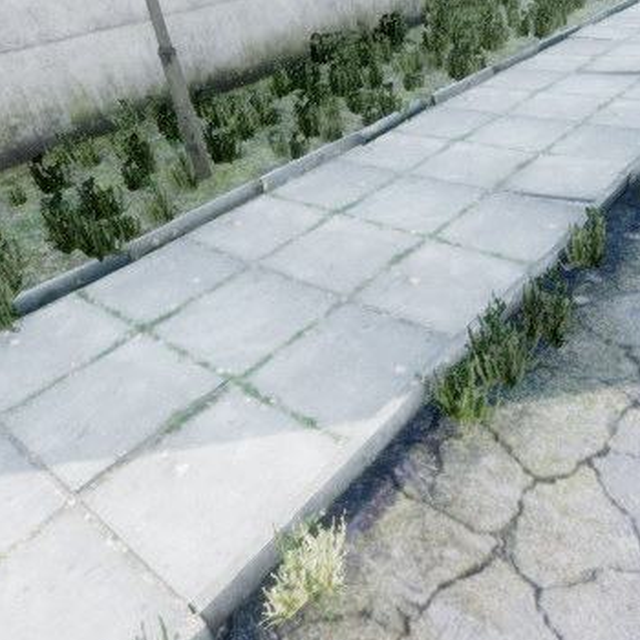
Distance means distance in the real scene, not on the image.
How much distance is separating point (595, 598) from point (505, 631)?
0.37m

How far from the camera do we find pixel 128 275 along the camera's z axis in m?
4.94

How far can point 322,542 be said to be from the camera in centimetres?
230

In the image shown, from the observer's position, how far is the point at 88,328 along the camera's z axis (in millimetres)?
4378

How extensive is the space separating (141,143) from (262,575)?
5.82 metres

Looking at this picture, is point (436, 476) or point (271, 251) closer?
point (436, 476)

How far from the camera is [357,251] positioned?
463 cm

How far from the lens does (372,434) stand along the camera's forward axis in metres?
2.85

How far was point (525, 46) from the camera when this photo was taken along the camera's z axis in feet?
31.0

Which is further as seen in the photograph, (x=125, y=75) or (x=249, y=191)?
(x=125, y=75)

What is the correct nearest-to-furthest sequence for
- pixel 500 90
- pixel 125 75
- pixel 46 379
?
1. pixel 46 379
2. pixel 500 90
3. pixel 125 75

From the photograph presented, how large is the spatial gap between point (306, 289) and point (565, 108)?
448 cm

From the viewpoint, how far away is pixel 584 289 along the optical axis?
3.69 meters

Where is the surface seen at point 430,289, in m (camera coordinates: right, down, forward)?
(0.79, -0.22, 4.01)

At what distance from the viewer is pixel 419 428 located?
3.01 m

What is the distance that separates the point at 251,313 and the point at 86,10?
598 centimetres

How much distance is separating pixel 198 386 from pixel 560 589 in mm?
2217

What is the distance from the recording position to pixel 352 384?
3377 mm

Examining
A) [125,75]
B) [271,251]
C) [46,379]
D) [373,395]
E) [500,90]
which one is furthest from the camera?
[125,75]

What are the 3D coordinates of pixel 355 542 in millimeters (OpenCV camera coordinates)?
(169, 947, 2569)

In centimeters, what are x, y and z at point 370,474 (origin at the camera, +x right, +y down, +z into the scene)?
(26, 73, 284)

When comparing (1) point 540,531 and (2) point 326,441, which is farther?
(2) point 326,441

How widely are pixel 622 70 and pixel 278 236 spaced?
5.74 m
